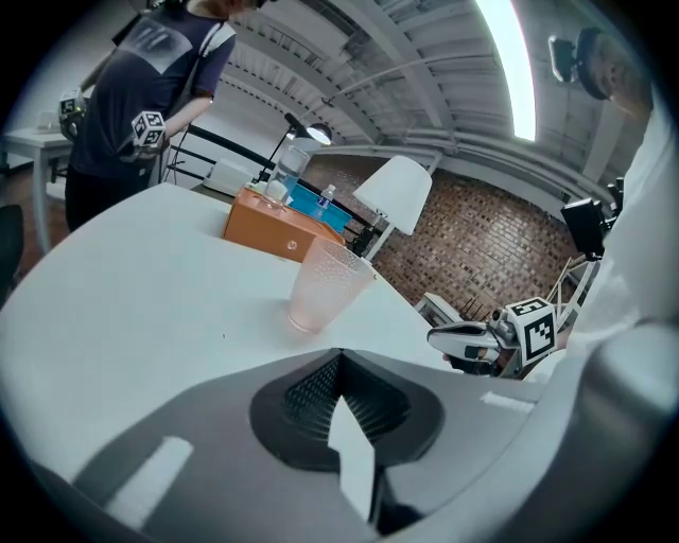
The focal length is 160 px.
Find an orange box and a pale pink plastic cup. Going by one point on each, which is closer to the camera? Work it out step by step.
Orange box: pixel (270, 229), depth ≈ 27.0 cm
Pale pink plastic cup: pixel (325, 285), depth ≈ 15.1 cm
Depths: 15.1 < 27.0
Closer to the camera: pale pink plastic cup
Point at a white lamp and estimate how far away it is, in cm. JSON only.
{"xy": [389, 202], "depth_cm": 37.7}
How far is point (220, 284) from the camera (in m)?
0.16
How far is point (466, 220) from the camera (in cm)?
172.7
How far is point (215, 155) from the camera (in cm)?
266.3
